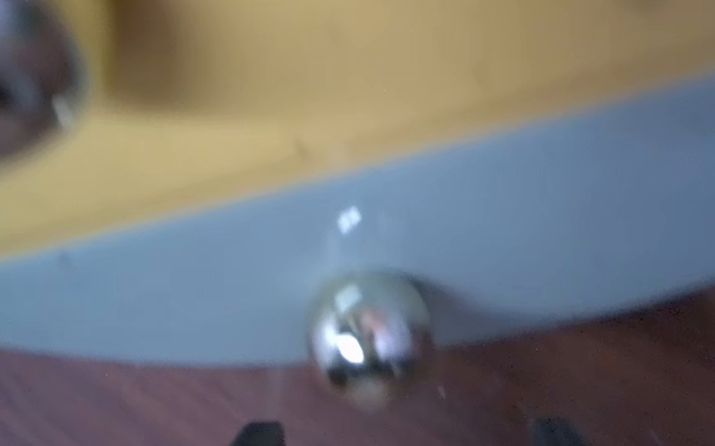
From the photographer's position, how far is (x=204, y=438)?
180 mm

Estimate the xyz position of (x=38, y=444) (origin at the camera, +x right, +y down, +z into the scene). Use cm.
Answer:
(-10.9, 6.9, 20.8)

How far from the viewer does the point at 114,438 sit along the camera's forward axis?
0.639 feet

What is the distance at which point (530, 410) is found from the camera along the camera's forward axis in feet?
0.469

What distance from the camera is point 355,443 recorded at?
159 millimetres

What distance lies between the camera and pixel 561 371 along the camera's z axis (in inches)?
5.63

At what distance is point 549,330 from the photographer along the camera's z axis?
5.80 inches

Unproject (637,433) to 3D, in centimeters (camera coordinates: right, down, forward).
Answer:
(6.3, 4.3, 13.1)

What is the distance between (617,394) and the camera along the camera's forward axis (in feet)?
0.446

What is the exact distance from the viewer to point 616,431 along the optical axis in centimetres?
13.3

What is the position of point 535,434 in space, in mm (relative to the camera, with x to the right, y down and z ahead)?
(29, 31, 96)

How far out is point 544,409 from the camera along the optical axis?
0.142 metres
